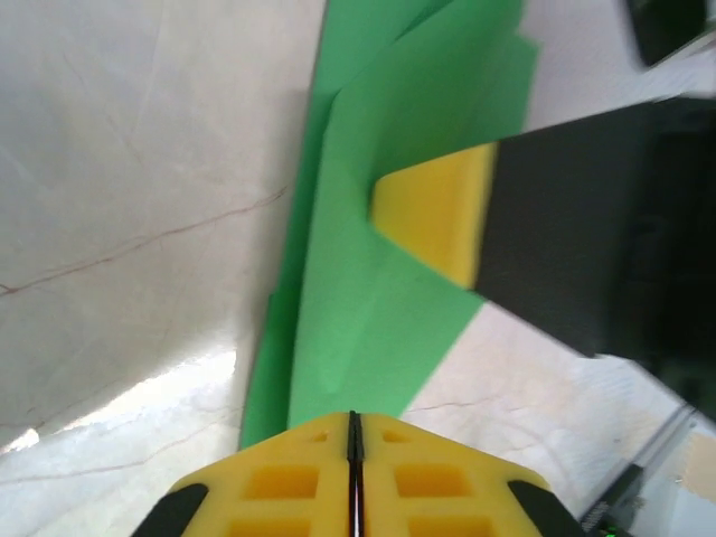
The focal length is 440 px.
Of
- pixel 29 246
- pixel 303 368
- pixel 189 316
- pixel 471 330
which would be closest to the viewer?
pixel 29 246

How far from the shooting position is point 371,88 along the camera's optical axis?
124 millimetres

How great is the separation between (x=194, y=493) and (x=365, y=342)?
0.09 metres

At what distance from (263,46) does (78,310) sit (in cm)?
7.2

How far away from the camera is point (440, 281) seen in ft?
0.52

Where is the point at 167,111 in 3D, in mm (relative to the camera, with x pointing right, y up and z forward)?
(-39, 34, 93)

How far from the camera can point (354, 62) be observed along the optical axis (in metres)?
0.12

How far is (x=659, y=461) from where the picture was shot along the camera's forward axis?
469mm

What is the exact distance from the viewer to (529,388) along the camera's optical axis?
0.23 metres

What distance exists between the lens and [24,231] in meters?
0.08

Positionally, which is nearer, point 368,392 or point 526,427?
point 368,392

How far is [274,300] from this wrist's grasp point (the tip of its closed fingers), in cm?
4.4

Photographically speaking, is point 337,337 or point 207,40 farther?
point 337,337

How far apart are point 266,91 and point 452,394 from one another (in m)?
0.14

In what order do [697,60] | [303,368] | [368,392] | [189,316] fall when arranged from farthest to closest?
1. [697,60]
2. [368,392]
3. [303,368]
4. [189,316]

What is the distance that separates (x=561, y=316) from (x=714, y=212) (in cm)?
3.9

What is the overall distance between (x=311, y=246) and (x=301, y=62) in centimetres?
4.8

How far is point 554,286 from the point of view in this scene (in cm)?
10.0

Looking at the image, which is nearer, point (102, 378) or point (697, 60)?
point (102, 378)

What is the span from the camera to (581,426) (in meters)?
0.30

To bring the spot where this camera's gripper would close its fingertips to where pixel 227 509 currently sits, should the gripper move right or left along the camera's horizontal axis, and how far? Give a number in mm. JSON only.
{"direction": "left", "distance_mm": 17}

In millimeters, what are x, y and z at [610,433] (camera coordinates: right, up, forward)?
(203, -129, 342)

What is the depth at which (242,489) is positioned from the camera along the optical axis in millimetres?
62

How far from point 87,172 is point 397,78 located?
8.7 centimetres

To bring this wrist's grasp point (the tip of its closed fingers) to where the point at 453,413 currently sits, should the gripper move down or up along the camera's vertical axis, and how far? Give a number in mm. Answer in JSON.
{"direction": "down", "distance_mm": 27}

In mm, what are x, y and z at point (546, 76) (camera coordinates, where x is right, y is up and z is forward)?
(80, 79, 178)

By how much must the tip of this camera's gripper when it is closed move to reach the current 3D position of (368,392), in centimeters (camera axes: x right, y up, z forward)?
(0.5, -0.7, 5.7)
